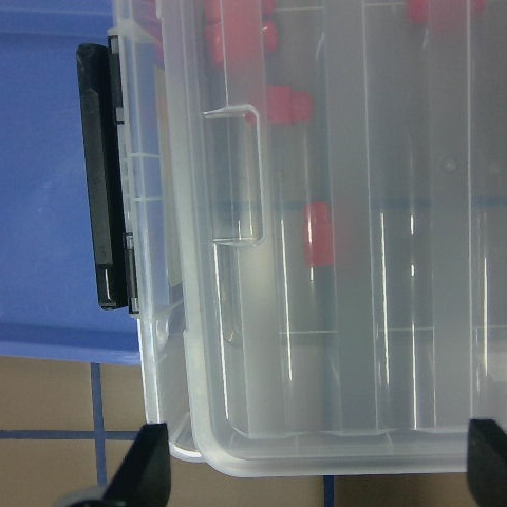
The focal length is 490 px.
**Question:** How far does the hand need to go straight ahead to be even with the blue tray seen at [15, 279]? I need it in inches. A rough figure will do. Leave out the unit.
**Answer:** 13

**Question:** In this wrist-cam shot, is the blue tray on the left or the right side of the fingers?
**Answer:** left

